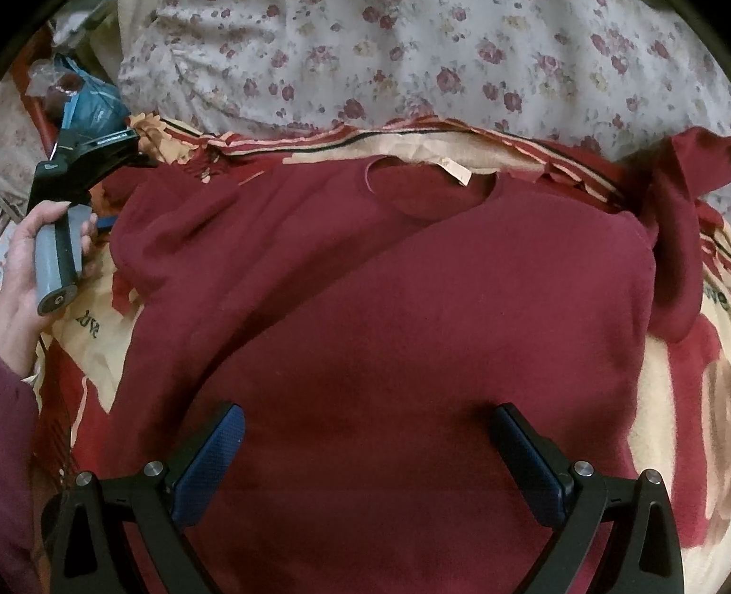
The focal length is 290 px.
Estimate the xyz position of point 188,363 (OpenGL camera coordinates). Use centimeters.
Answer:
(-10.5, -3.7, -14.7)

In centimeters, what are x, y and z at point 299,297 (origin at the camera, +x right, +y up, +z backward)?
(-3.5, 0.0, -15.1)

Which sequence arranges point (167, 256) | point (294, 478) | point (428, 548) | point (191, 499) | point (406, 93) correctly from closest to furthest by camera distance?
point (191, 499) < point (428, 548) < point (294, 478) < point (167, 256) < point (406, 93)

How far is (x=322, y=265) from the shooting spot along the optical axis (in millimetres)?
163

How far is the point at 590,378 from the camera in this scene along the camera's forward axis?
3.83 inches

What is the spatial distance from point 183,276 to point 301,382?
0.484ft

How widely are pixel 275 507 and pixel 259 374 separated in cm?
6.1

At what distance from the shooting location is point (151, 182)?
23.0cm

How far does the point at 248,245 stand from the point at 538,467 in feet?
0.699

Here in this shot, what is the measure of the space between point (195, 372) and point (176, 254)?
4.44 inches

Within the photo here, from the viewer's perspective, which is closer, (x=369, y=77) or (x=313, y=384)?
(x=313, y=384)

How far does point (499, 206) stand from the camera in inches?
4.89

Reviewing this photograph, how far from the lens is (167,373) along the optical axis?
148 mm

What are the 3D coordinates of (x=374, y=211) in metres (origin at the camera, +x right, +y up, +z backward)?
(0.006, 0.058, -0.192)

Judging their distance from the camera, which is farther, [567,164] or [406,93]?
[406,93]

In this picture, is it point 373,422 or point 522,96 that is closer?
point 373,422

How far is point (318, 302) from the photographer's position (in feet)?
0.402

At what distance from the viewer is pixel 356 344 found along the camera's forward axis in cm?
11.3

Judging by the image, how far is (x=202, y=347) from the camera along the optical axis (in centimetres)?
14.6

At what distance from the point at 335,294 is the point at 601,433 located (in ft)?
0.437

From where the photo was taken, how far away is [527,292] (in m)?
0.106

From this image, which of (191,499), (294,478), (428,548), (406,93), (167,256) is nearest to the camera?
(191,499)
